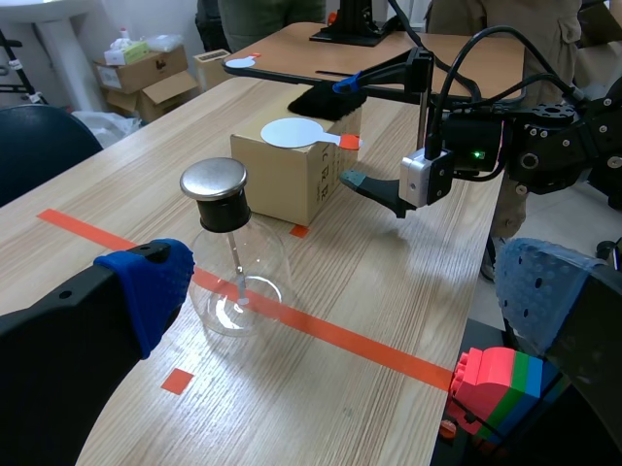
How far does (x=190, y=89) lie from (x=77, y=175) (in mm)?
1814

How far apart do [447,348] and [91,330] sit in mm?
319

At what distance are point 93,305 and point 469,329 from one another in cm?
36.2

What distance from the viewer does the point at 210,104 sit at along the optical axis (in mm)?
740

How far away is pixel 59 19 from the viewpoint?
195.4 centimetres

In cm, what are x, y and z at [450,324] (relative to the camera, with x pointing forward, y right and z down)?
(35.7, 12.8, 7.9)

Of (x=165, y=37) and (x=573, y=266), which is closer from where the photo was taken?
(x=573, y=266)

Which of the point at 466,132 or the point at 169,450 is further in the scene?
the point at 466,132

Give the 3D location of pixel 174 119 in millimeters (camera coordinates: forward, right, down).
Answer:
(692, -254, -220)

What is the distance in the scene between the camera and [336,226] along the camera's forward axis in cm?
46.5

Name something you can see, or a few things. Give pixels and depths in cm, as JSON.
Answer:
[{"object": "flask", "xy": [232, 268], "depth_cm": 31.1}]

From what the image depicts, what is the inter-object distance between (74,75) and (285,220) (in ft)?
7.421

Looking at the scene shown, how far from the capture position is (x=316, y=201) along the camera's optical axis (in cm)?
46.7

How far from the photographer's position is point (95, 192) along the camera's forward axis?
1.724ft

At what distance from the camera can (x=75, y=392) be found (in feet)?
0.241

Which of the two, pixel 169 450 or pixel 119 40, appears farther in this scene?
pixel 119 40

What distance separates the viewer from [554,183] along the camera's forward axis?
353mm

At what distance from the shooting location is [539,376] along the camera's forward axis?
266 millimetres
